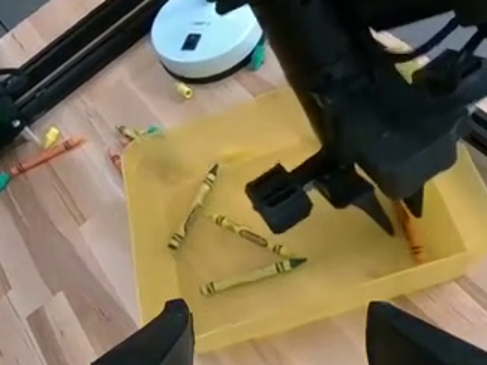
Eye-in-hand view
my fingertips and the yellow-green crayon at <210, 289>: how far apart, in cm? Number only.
31
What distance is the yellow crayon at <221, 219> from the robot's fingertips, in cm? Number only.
34
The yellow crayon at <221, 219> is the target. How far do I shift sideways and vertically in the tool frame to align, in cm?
left 3 and down 8
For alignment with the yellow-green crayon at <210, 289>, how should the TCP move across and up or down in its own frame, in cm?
left 4 and down 13
